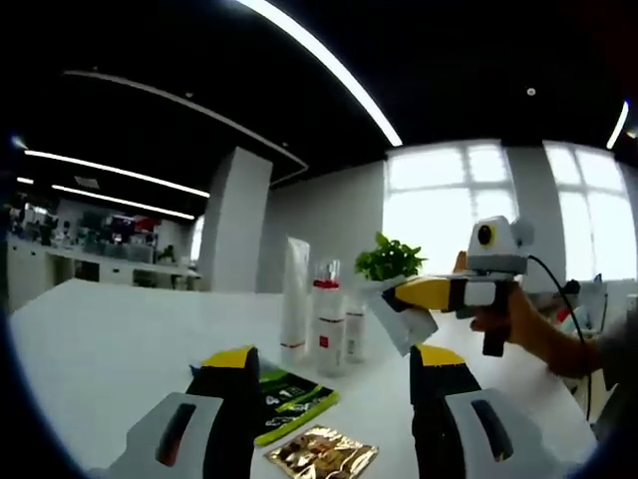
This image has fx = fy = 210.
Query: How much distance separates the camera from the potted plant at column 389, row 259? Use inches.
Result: About 40in
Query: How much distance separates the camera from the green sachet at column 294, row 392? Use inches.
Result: About 8in
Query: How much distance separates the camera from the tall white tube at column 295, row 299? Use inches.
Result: About 11in
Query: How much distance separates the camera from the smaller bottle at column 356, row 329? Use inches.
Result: About 12in
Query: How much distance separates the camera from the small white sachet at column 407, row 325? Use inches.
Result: About 6in
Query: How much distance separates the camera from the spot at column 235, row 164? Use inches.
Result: About 100in
